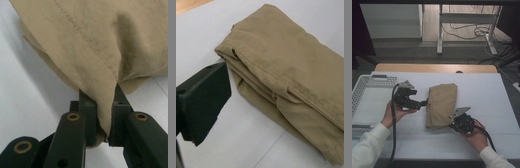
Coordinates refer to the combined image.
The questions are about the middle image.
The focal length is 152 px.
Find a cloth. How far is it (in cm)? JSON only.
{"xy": [297, 80], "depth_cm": 18.3}
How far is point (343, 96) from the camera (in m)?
0.188
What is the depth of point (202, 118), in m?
0.073
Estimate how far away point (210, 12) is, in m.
0.313
